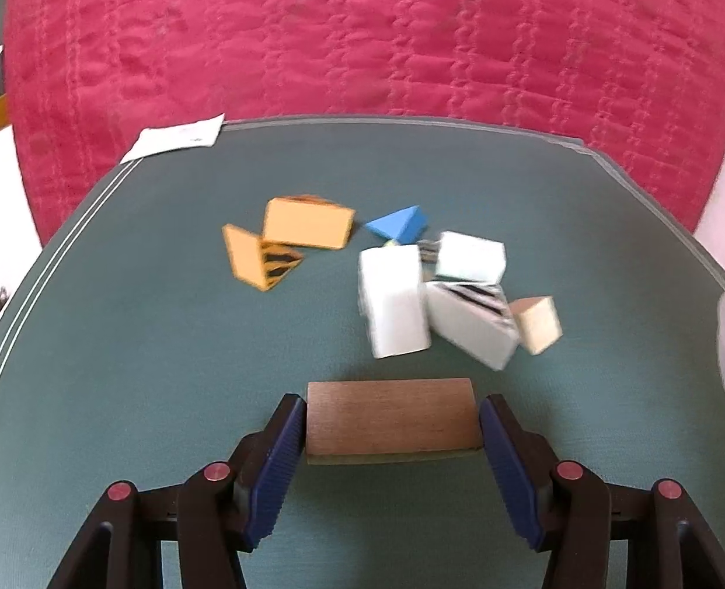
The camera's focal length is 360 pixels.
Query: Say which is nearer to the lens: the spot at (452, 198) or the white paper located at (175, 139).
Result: The spot at (452, 198)
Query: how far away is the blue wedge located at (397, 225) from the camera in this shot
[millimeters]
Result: Approx. 238 mm
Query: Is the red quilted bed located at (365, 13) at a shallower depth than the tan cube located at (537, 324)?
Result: No
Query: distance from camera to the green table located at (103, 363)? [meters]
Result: Approx. 0.177 m
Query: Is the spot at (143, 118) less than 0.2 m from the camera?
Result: No
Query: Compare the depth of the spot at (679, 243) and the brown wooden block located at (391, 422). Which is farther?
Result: The spot at (679, 243)
